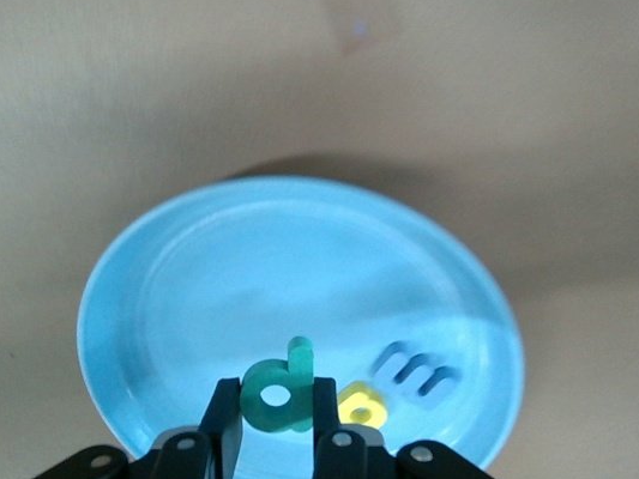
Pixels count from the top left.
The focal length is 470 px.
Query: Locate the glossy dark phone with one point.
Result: Not in this picture.
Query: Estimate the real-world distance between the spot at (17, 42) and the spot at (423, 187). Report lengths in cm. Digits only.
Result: 17.5
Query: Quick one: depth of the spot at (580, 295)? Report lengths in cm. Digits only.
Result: 20.6
